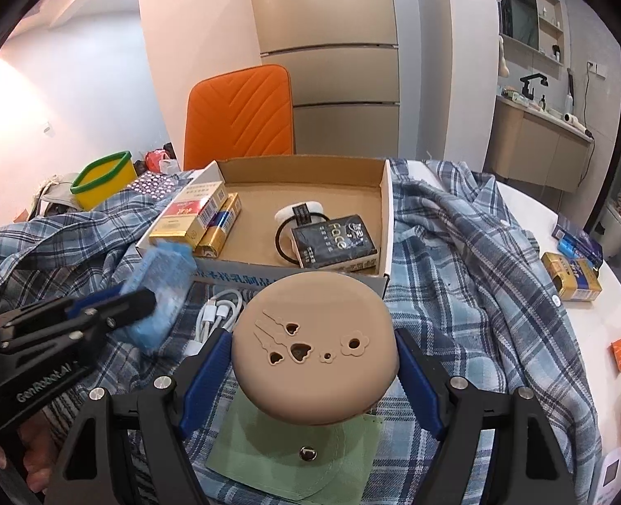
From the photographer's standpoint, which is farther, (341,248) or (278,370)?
(341,248)

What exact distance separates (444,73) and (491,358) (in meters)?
1.186

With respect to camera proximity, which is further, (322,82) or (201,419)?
(322,82)

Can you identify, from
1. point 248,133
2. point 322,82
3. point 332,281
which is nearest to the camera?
point 332,281

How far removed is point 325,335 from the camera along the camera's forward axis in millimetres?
106

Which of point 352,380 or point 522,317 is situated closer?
point 352,380

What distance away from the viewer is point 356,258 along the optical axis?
198 millimetres

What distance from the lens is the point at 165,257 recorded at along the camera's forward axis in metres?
0.157

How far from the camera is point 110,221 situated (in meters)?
0.270

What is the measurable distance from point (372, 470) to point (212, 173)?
366 millimetres

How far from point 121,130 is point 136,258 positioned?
120.12 inches

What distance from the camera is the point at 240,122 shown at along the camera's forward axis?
562 mm

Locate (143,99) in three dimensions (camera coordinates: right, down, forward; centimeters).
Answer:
(-205.4, -191.5, 218.1)

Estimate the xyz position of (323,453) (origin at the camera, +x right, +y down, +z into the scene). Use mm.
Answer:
(7, 114, 111)

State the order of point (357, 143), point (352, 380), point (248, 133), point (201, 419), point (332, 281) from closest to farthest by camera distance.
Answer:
point (201, 419) → point (352, 380) → point (332, 281) → point (248, 133) → point (357, 143)

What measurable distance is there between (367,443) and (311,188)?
0.278 metres

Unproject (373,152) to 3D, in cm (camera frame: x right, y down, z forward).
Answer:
(26.3, -42.0, 97.5)

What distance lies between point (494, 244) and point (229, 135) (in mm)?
634

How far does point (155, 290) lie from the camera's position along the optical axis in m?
0.144

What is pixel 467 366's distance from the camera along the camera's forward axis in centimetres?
13.2

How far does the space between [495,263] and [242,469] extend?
0.234m

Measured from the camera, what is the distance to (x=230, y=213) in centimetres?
26.6

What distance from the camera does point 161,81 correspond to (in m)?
1.162
